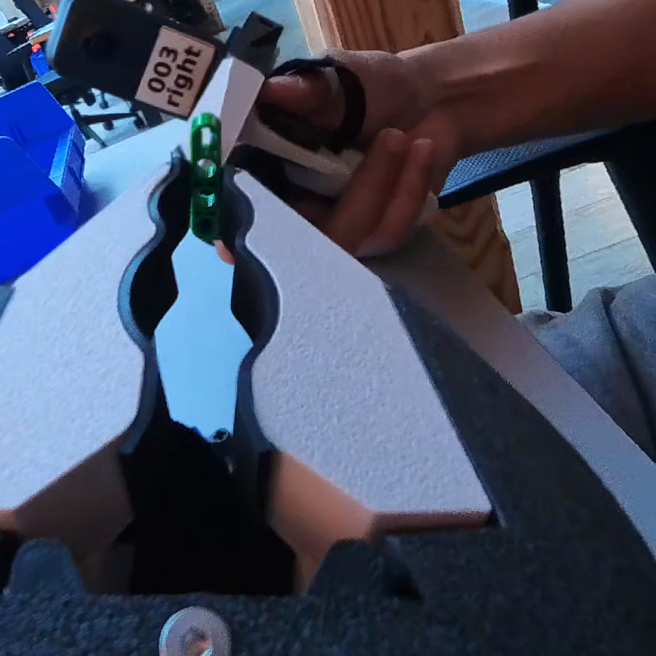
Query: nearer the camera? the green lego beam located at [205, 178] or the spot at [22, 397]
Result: the spot at [22, 397]
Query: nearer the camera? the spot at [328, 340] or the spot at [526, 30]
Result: the spot at [328, 340]
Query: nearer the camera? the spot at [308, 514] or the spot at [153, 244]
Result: the spot at [308, 514]
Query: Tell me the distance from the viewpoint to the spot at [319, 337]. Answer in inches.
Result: 3.6 inches
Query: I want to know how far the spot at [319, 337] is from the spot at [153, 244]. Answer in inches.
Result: 1.4 inches
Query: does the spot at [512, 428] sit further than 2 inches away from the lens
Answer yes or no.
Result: yes
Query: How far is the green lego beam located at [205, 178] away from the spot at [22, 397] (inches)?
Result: 2.8 inches
